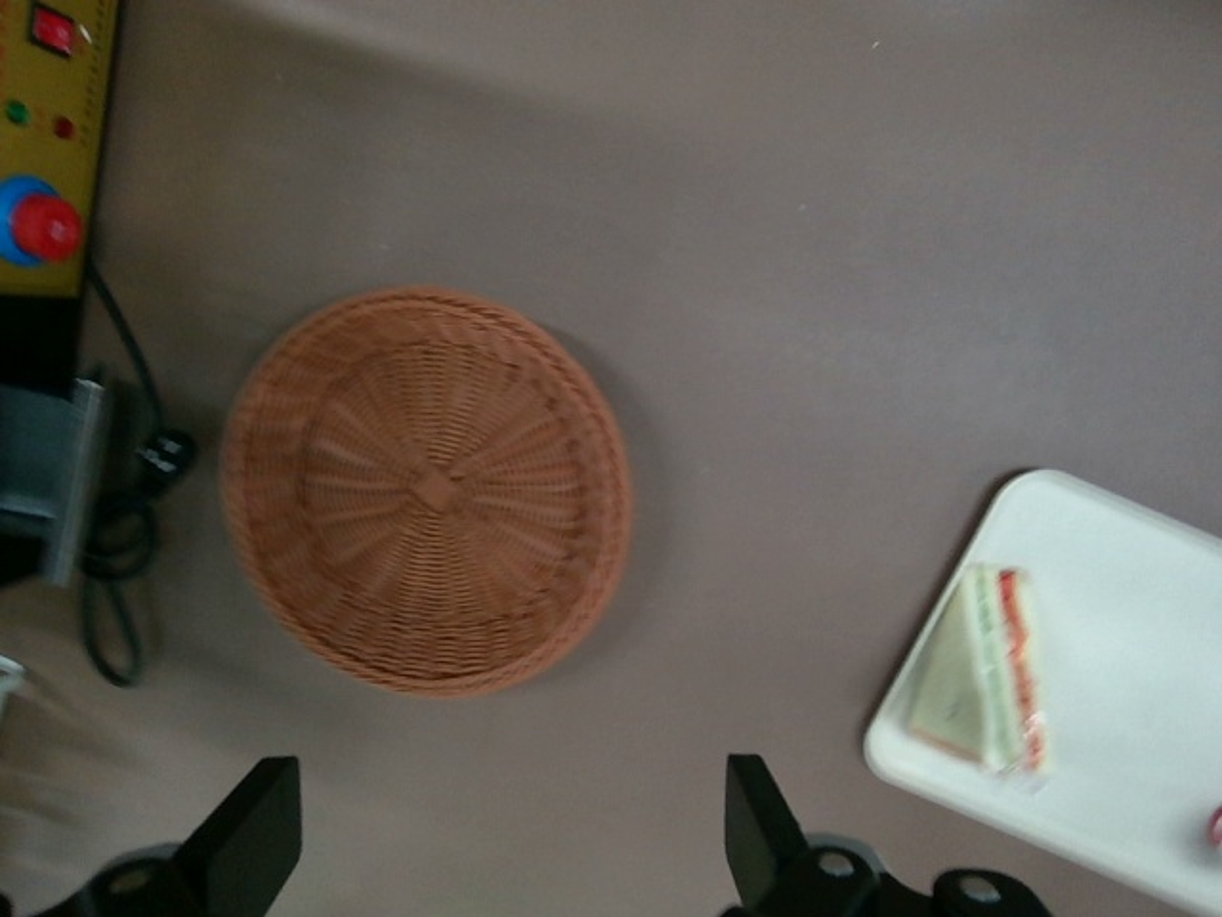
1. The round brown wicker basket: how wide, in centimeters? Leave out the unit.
29.2
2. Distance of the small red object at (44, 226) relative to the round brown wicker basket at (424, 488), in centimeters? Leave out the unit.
29.8
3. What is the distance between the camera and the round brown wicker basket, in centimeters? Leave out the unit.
55.4
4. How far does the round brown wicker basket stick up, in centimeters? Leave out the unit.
4.9
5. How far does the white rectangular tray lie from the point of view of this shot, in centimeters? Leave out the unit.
54.1
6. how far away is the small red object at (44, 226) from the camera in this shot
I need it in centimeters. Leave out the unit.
48.3
